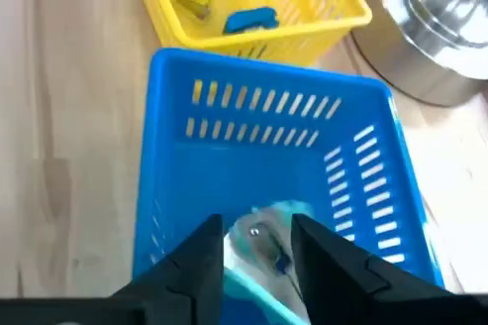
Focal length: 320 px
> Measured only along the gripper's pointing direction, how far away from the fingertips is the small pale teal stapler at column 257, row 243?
2.7 centimeters along the approach axis.
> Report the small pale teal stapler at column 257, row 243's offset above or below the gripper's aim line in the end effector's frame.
The gripper should go 2.1 centimeters down.
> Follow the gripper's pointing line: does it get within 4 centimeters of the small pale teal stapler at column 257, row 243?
Yes
